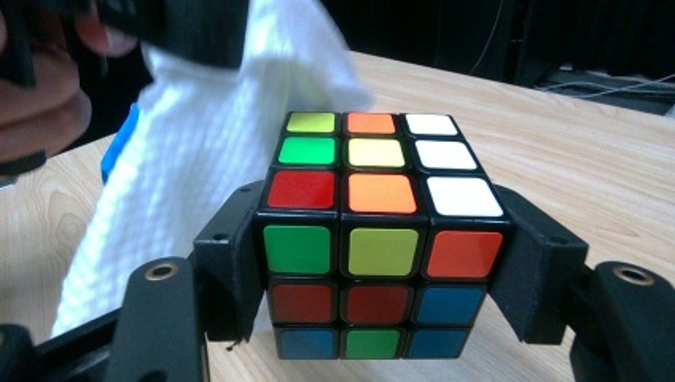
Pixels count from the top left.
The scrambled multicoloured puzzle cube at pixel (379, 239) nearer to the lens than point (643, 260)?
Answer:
Yes
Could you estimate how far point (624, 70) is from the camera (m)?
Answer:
1.638
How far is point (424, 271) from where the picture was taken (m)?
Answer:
0.073
